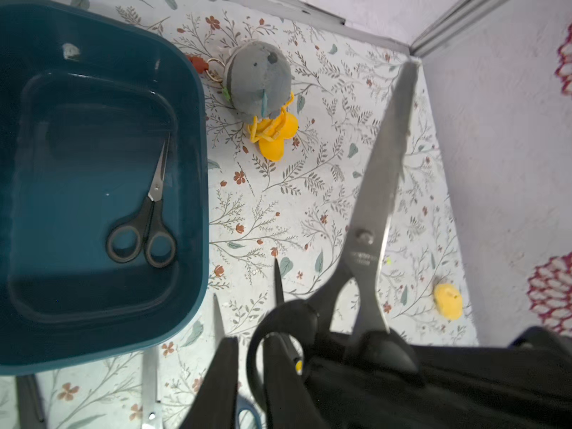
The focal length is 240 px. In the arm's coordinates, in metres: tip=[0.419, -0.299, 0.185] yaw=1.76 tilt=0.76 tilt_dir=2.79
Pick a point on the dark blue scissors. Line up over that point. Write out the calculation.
Dark blue scissors: at (146, 227)
Going straight down, the gripper lands at: (196, 298)
Error right in the image ≈ -0.042 m
Error up in the image ≈ 0.060 m
Image right, in the arm's axes = (cos(yaw), sin(yaw)) = (cos(1.76), sin(1.76)) = (-0.188, 0.982)
Image up, in the arm's axes = (-sin(yaw), cos(yaw)) = (-0.982, -0.188)
Move = error right × image right + error up × image up = -0.042 × (-0.188, 0.982) + 0.060 × (-0.982, -0.188) = (-0.051, -0.053) m
New position = tip + move = (0.419, -0.299) + (-0.051, -0.053) = (0.368, -0.352) m
Distance to move = √((-0.051)² + (-0.053)²) = 0.074 m
Lined up to begin with (within 0.02 m)? 0.074 ≥ 0.02, so no
